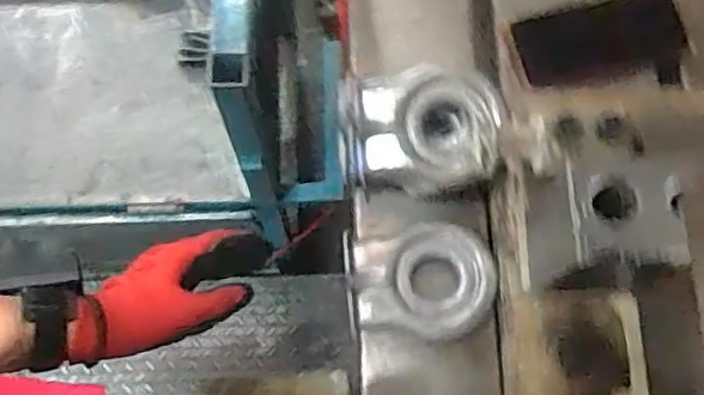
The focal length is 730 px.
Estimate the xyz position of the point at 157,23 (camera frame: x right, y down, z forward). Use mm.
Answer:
(-296, -265, 1113)

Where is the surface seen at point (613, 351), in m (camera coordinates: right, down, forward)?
(0.193, 0.114, 0.540)

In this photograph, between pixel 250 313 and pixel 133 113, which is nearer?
pixel 133 113

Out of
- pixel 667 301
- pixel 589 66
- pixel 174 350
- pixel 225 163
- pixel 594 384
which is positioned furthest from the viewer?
pixel 174 350

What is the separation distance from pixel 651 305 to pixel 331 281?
85.7 centimetres

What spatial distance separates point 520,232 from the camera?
0.542 metres

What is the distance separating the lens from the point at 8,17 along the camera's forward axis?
110.4 cm

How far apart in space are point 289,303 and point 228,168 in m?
0.338

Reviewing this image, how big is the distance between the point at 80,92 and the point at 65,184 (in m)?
0.144

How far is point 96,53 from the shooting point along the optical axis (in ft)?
3.641

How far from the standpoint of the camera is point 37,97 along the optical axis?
1.085 m

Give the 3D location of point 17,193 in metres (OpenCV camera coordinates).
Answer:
(-0.476, -0.006, 1.041)

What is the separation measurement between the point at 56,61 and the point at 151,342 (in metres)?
0.718

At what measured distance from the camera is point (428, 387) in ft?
1.975

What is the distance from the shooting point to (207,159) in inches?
42.07

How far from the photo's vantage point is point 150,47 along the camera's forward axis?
1.109 meters

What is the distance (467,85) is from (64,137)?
0.719 metres

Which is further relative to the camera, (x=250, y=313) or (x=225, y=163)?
(x=250, y=313)

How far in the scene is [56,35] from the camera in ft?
3.652

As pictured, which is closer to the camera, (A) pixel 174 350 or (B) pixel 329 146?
(B) pixel 329 146

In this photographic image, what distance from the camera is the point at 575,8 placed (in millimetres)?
670

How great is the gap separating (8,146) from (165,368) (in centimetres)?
46.2

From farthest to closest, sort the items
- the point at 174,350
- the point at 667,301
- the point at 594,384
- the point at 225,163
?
the point at 174,350, the point at 225,163, the point at 594,384, the point at 667,301
